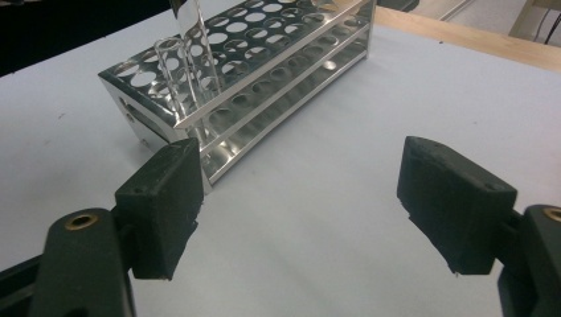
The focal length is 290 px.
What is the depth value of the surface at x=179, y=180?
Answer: I'd say 8.2 cm.
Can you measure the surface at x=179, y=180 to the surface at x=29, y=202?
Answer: About 23.3 cm, straight-line.
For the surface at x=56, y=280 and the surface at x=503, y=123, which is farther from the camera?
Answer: My answer is the surface at x=503, y=123.
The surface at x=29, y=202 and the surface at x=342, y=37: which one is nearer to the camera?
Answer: The surface at x=29, y=202 is nearer.
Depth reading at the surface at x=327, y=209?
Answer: Maybe 20.8 cm.
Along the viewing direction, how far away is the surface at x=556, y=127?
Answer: About 24.0 cm from the camera.
